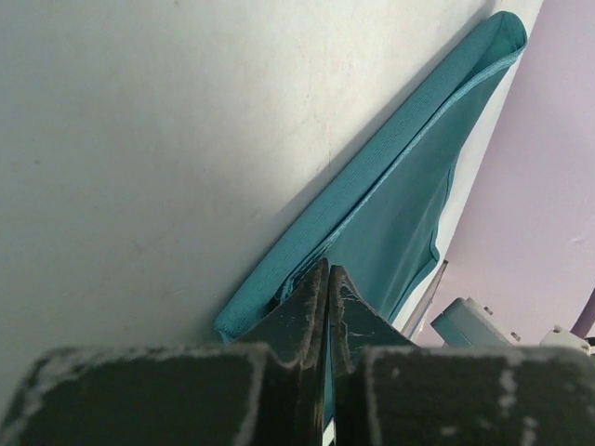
What's the distance to the spot at (198,229) from the camera position?
=> 8.4cm.
Find the distance between the spot at (517,250) and the camera.
=> 60.7cm.
What is the depth value of the spot at (415,204)?
=> 23.7cm.
Along the viewing direction, how far away is the spot at (251,145)?
=> 8.8cm.
distance camera the spot at (526,119)
=> 51.4cm.
